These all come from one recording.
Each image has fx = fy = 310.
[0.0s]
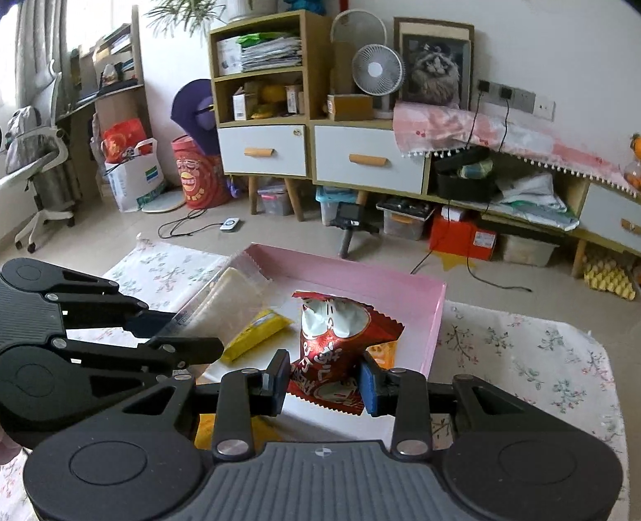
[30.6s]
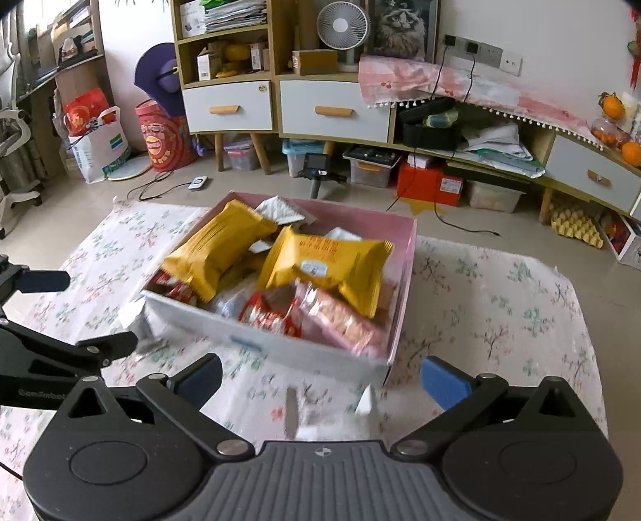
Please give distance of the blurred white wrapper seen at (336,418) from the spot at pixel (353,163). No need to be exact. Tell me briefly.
99 centimetres or so.
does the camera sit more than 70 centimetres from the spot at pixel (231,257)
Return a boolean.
false
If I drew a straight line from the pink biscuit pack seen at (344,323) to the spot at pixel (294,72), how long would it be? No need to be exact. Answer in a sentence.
It's about 94 centimetres.
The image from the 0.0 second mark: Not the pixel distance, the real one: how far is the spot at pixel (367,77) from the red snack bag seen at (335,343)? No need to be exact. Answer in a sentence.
I'd say 102 centimetres.
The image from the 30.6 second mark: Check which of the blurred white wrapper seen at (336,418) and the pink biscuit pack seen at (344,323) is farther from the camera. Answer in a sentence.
The pink biscuit pack is more distant.
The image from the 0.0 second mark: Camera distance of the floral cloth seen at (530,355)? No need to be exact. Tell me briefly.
27 centimetres or so.
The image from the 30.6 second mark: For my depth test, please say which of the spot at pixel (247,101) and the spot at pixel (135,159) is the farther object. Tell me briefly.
the spot at pixel (135,159)
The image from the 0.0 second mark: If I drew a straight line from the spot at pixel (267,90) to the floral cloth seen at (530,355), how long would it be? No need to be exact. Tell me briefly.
118 centimetres
